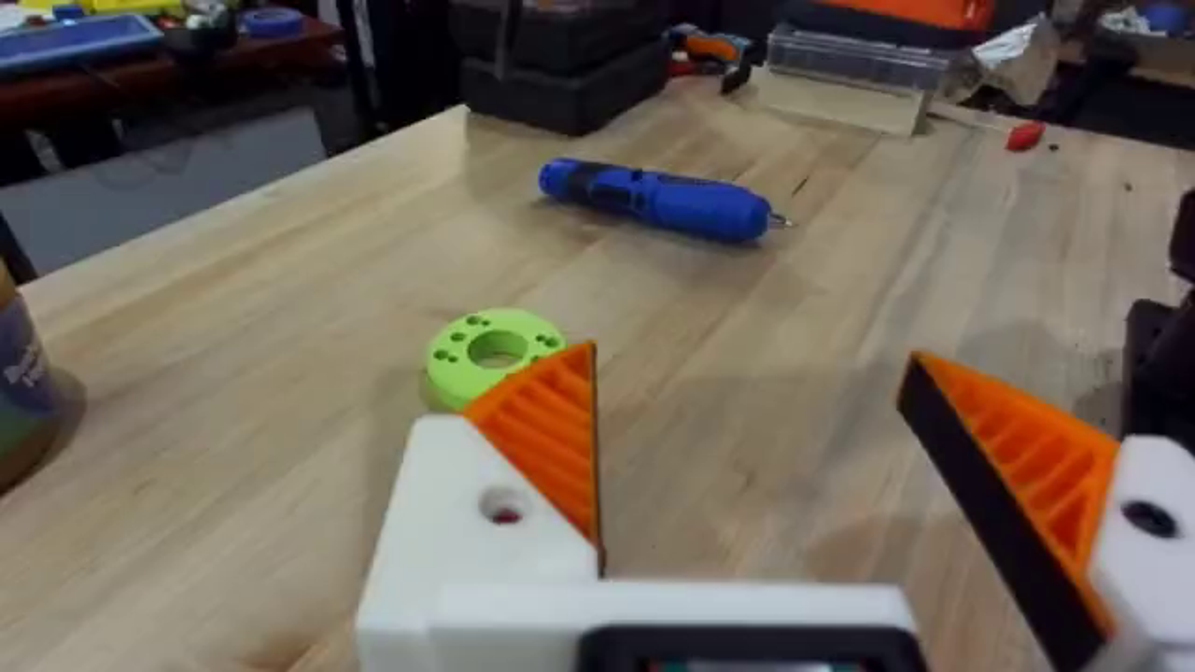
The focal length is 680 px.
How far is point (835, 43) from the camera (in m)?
0.736
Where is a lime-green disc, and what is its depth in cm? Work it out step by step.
Location: (492, 342)
Opposite edges: (428, 382), (537, 317)
Span in the image = √((537 − 428)² + (382 − 317)²) = 127 px
Physical span ≈ 8.4 cm
Depth = focal length × physical span / span in the image = 680 × 8.4 / 127 = 45.0 cm
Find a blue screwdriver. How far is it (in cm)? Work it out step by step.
Location: (706, 208)
Opposite edges: (540, 175), (790, 225)
Span in the image = √((790 − 540)² + (225 − 175)²) = 255 px
Physical span ≈ 22.6 cm
Depth = focal length × physical span / span in the image = 680 × 22.6 / 255 = 60.3 cm
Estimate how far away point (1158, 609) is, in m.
0.115
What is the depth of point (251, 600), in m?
0.311
